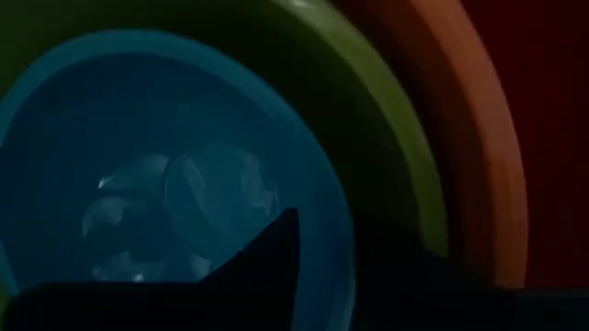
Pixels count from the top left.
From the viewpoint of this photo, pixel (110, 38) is 9 centimeters away.
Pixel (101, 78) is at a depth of 10 centimeters.
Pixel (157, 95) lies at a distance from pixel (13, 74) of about 5 centimeters.
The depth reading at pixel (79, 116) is 12 centimeters.
